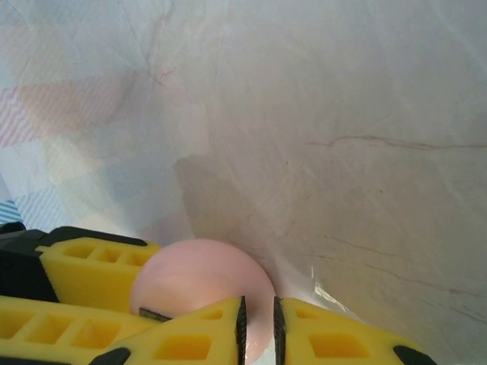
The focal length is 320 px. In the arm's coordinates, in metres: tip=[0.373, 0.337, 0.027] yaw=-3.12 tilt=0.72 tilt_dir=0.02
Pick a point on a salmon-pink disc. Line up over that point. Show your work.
Salmon-pink disc: at (192, 274)
Going straight down, the gripper lands at: (265, 308)
Error right in the picture ≈ -0.020 m
Error up in the picture ≈ 0.009 m
Picture right, in the arm's axes = (cos(yaw), sin(yaw)) = (cos(-3.12), sin(-3.12)) = (-1.000, -0.022)
Picture up, in the arm's axes = (-sin(yaw), cos(yaw)) = (0.022, -1.000)
Move = error right * picture right + error up * picture up = -0.020 * (-1.000, -0.022) + 0.009 * (0.022, -1.000) = (0.020, -0.009) m
Target = tip + move = (0.373, 0.337) + (0.020, -0.009) = (0.393, 0.328) m
Distance to move = sqrt(0.020^2 + (-0.009)^2) = 0.022 m
Lined up before moving (within 0.02 m)? 0.022 >= 0.02, so no
